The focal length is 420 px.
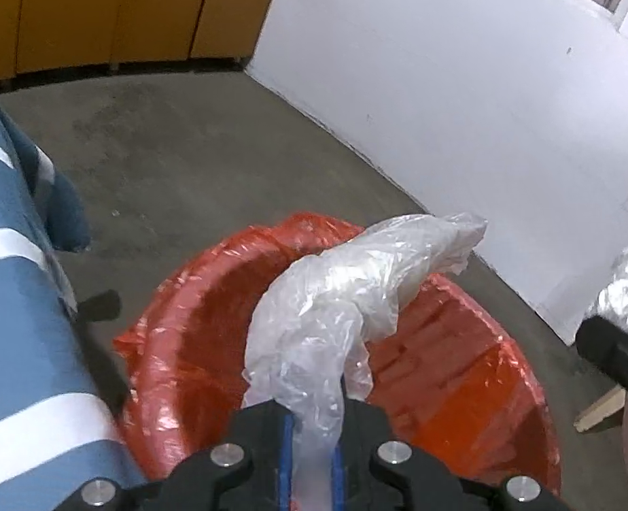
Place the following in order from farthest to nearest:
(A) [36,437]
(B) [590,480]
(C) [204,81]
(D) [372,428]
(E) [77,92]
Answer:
(C) [204,81]
(E) [77,92]
(B) [590,480]
(A) [36,437]
(D) [372,428]

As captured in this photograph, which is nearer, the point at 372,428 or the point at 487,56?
the point at 372,428

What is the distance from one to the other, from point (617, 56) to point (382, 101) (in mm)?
893

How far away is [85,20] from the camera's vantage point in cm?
124.0

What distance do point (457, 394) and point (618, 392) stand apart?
90.5 cm

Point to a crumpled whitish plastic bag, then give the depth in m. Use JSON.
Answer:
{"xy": [346, 297], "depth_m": 0.119}

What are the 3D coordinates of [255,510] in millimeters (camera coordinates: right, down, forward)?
(-10, 45, 64)

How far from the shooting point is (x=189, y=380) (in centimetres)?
19.8

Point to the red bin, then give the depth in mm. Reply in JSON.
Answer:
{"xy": [467, 372], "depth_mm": 326}

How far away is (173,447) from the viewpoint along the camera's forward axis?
0.525 ft

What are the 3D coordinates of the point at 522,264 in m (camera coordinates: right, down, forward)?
(0.711, 0.025, 1.301)

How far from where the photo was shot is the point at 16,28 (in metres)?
1.056

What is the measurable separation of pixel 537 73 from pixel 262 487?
4.558 ft

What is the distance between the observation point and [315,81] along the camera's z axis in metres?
1.719

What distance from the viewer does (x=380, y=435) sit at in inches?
3.38

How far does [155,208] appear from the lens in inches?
40.60

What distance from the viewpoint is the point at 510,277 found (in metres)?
1.342

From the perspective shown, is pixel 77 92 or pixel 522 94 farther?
pixel 77 92

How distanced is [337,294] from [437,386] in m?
0.273
